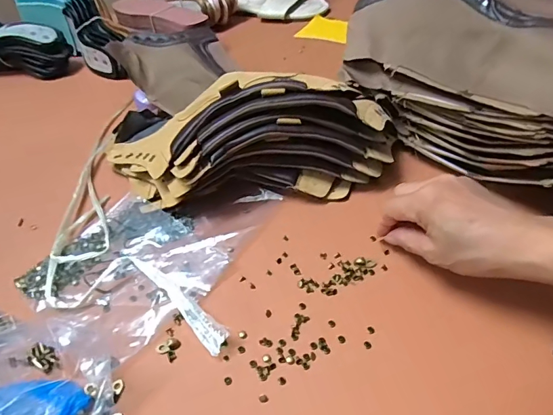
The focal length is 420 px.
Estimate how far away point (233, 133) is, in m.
0.409
